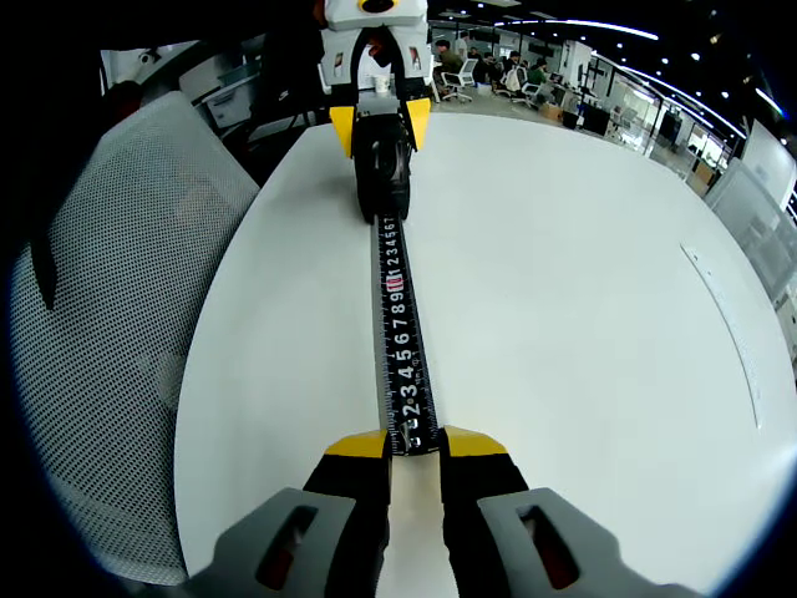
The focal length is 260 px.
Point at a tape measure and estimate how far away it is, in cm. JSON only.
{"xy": [405, 374], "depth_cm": 13.2}
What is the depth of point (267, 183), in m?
0.30
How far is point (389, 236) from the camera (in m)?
0.20
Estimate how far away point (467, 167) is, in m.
0.29
